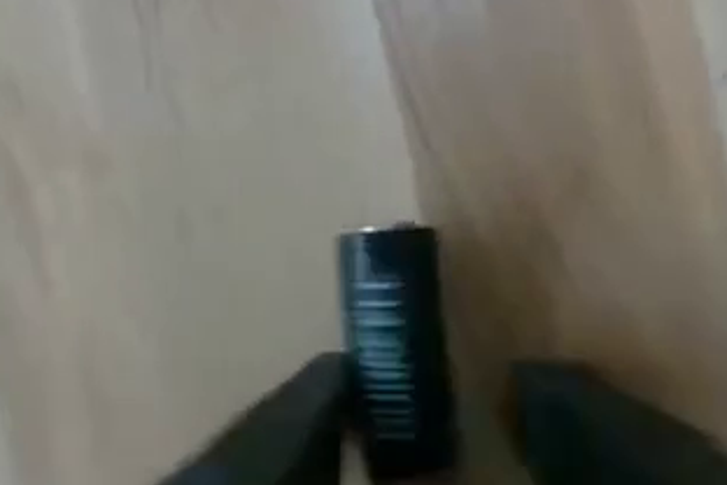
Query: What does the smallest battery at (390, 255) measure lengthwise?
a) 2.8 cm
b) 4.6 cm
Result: a)
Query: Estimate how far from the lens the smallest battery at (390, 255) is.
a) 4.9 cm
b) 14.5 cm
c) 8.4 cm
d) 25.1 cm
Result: c)
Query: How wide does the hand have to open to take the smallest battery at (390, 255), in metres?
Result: 0.010 m
